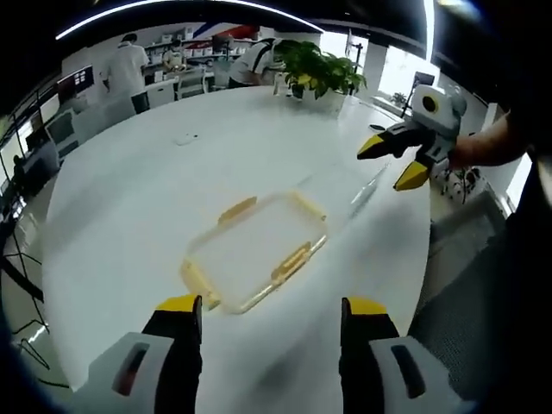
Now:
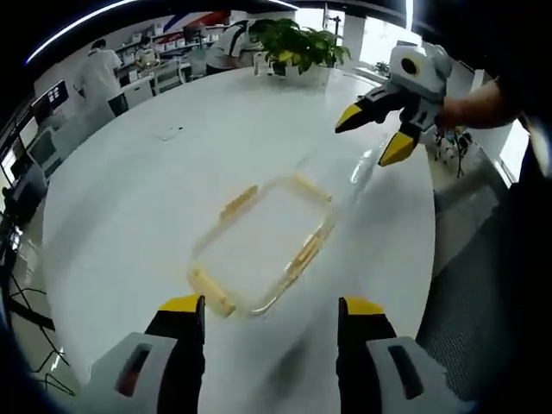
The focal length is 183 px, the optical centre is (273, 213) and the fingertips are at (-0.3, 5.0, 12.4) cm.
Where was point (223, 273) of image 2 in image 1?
[213, 270]
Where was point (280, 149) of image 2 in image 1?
[285, 168]
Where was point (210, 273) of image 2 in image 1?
[201, 269]
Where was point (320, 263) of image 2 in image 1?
[306, 273]
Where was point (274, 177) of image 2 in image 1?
[275, 192]
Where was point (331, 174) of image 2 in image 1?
[329, 195]
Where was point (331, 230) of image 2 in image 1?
[321, 245]
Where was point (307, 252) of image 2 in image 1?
[293, 261]
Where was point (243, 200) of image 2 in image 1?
[241, 209]
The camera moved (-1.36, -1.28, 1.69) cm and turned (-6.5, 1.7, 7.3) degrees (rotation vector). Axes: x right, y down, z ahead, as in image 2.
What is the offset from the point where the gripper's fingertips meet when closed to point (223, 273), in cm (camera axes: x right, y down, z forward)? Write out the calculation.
In image 1: (213, 270)
Lens distortion: small
Corrected for the turn = (213, 270) rotated by (6.5, -1.7, -7.3) degrees = (215, 256)
Parallax in y = 256 − 273 = -17 px
Pixels from centre = 256 − 213 = 43 px
Depth = (focal length × move down − pixels from centre × move ahead) ÷ parallax = (183 × (-1.28) − 43 × 1.69) ÷ (-17) = (-234.24 − 72.67) ÷ (-17) = -306.91 ÷ (-17) = 18.1 cm
Right of the camera ≈ -5.3 cm
Down from the camera ≈ 6.3 cm
From the fingertips = (right, down, depth) − fingertips = (-5.3, 6.3, 18.1) − (-0.3, 5.0, 12.4) = (-5.0, 1.3, 5.7) cm
Would the fingertips close on that exact spot? no
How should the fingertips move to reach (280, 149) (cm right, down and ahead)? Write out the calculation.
In image 1: (285, 168)
Lens distortion: small
Corrected for the turn = (285, 168) rotated by (6.5, -1.7, -7.3) degrees = (273, 144)
Parallax in x = 273 − 280 = -7 px, too small to triangulate
Depth by eye ≈ 32.4 cm
Right of the camera ≈ 1.3 cm
Down from the camera ≈ -11.8 cm
From the fingertips = (right, down, depth) − fingertips = (1.3, -11.8, 32.4) − (-0.3, 5.0, 12.4) = (1.6, -16.8, 20.0) cm
Would the fingertips close on that exact spot? no
